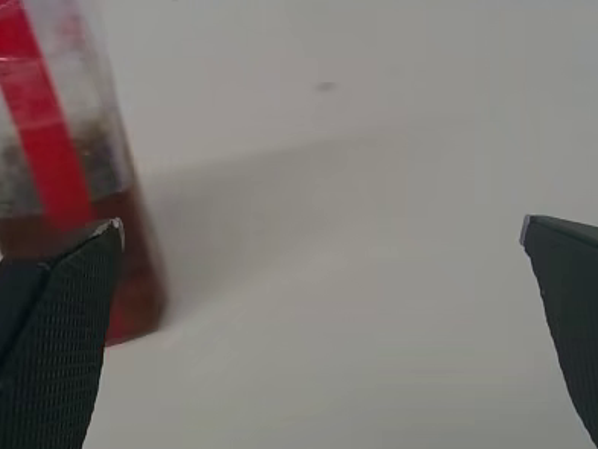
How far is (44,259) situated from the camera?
7.8 centimetres

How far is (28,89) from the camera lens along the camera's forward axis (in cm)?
15.3

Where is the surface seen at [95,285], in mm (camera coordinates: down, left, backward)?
(9, 31, -91)

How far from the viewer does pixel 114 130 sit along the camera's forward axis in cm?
17.2

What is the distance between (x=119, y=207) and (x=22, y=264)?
107 mm

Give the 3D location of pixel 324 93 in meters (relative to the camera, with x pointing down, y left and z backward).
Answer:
(-0.073, -0.014, -0.330)

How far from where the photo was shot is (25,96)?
0.154 meters

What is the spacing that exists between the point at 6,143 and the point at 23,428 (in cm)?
11.5

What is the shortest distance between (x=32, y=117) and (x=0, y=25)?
26 millimetres

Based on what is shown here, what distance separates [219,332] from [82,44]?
0.104 meters

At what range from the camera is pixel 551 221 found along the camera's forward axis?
97mm

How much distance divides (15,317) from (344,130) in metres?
0.245

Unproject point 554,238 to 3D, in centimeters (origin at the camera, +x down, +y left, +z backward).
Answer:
(0.2, -3.9, -9.4)

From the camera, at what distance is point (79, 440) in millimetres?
82

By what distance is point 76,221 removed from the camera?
0.582 feet

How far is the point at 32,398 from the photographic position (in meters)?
0.068

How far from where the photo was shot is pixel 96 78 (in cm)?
16.0
